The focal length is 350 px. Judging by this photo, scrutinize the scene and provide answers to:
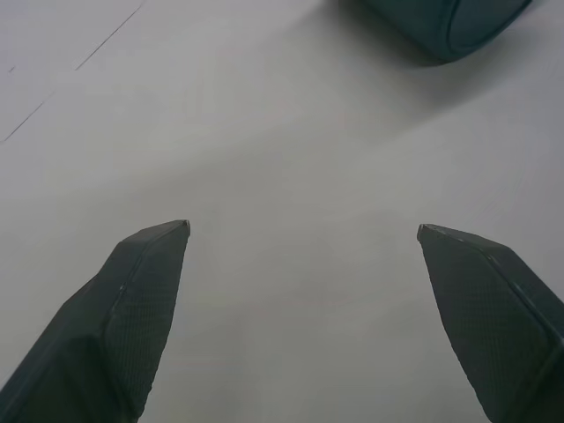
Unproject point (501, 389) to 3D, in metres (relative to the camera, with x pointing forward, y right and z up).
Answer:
(0.065, 0.041, -0.033)

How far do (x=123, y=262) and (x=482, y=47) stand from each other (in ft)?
0.565

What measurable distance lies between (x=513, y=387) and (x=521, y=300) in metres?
0.016

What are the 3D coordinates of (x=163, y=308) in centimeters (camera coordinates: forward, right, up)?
(8.0, -2.7, -2.2)

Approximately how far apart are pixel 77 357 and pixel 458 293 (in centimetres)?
7.8

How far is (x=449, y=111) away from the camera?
0.156m

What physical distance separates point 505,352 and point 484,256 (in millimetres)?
18

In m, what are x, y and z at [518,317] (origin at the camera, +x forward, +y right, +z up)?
(0.062, 0.042, -0.019)

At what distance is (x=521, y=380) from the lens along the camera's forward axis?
61mm

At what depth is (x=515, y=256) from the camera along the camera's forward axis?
70 mm

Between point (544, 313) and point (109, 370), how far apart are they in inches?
2.91

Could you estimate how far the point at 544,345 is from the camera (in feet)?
0.186

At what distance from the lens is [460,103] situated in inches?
6.17

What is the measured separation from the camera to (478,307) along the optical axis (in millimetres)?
72

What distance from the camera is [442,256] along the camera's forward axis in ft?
0.292

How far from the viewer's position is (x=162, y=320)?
0.261 feet

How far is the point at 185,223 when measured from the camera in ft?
0.329
